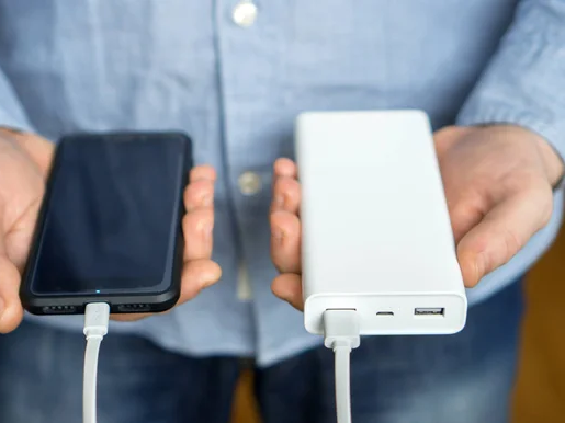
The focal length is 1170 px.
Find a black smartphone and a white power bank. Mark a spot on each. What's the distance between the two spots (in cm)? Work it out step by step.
Black smartphone: pixel (110, 225), depth ≈ 58.0 cm
White power bank: pixel (376, 223), depth ≈ 54.2 cm
Offset across the image ≈ 12.8 cm
Depth offset = 58.0 - 54.2 = 3.8 cm
Distance = √(offset across the image² + depth offset²) = √(12.8² + 3.8²) = 13.4 cm
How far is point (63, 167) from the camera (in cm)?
60.7
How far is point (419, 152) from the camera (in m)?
0.584
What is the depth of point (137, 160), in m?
0.616
